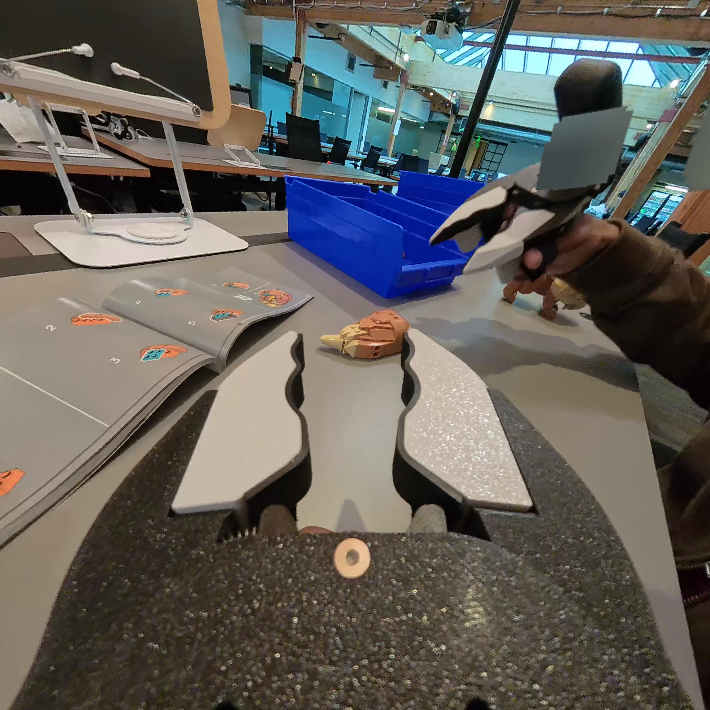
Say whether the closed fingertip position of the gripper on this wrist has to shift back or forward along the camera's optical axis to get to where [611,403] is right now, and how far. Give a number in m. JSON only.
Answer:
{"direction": "forward", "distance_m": 0.186}

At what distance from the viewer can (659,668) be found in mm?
42

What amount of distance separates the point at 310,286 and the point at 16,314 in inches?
11.04

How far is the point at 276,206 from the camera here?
2.402 m

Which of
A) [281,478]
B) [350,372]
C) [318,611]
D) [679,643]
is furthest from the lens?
[350,372]

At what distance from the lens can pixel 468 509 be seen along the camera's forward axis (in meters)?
0.062

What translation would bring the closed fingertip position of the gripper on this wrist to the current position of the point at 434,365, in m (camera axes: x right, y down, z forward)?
(0.028, 0.013, -0.042)

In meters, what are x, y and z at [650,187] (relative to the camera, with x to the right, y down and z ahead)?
(4.549, -2.580, 4.583)

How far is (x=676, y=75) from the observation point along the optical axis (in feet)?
14.751

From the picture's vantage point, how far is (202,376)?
0.239 m

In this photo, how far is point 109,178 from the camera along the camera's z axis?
1.327 metres

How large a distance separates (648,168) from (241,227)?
593.1 centimetres

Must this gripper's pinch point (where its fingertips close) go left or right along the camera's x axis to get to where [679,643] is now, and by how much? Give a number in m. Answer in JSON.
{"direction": "right", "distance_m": 0.170}

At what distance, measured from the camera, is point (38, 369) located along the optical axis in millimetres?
188

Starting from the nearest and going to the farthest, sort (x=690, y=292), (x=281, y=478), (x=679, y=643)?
(x=281, y=478) < (x=679, y=643) < (x=690, y=292)

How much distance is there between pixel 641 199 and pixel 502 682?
6746 millimetres

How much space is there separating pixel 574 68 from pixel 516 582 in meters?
0.353

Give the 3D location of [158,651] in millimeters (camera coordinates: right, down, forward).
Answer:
(-27, 40, 40)

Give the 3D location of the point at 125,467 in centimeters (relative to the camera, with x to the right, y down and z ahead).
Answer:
(-13.1, 6.4, 17.0)

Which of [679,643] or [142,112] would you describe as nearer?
[679,643]

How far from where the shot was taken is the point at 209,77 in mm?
444

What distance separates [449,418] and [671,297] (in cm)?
41.3

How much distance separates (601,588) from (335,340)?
0.844 ft

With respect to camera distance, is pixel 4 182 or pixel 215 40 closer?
pixel 215 40

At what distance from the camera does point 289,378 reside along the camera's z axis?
0.097 m

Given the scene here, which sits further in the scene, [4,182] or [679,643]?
[4,182]

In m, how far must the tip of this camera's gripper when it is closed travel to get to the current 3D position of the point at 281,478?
0.087
